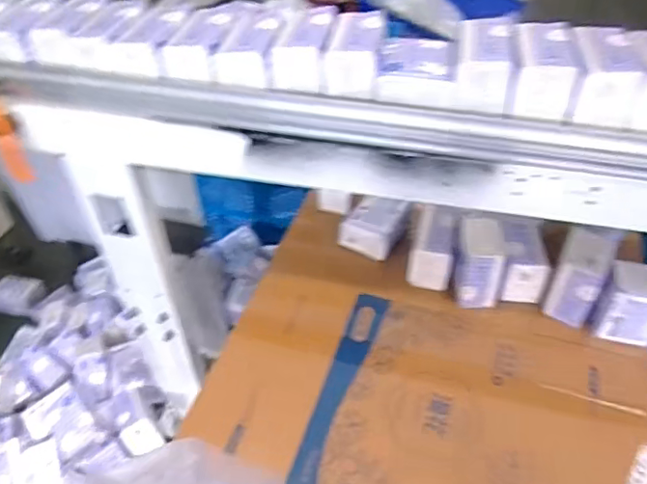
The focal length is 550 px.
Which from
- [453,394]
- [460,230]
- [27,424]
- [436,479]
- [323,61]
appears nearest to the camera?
[323,61]

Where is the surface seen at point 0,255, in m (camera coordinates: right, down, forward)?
(-1.021, 0.044, 1.751)

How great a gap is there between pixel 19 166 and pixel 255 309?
403 millimetres

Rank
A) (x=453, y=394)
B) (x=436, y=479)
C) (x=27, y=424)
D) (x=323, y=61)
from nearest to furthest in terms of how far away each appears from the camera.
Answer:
(x=323, y=61) < (x=436, y=479) < (x=453, y=394) < (x=27, y=424)

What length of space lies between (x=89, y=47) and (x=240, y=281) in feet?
2.221

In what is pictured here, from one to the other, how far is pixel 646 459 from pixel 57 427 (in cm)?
108.7

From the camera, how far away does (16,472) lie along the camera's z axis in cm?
119.0

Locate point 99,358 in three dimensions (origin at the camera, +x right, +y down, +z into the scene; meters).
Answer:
(-0.517, 0.269, 1.281)

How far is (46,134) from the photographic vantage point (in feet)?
2.586

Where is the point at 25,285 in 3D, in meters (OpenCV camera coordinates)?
(-0.877, 0.129, 1.631)

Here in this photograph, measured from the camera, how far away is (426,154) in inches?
25.79

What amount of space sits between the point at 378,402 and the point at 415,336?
0.125m

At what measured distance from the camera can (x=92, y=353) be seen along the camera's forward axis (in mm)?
1284

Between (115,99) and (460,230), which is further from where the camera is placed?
(460,230)

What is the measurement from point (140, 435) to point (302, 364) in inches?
18.66

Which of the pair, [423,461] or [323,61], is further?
[423,461]

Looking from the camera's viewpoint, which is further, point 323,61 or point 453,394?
point 453,394

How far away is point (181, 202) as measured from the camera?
98.0 cm

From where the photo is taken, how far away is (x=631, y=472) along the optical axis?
73.1 cm

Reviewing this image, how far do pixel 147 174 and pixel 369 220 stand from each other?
389 millimetres

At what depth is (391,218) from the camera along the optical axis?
987 millimetres

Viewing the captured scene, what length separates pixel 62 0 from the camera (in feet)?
2.563

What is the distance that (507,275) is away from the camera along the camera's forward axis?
87.9 cm
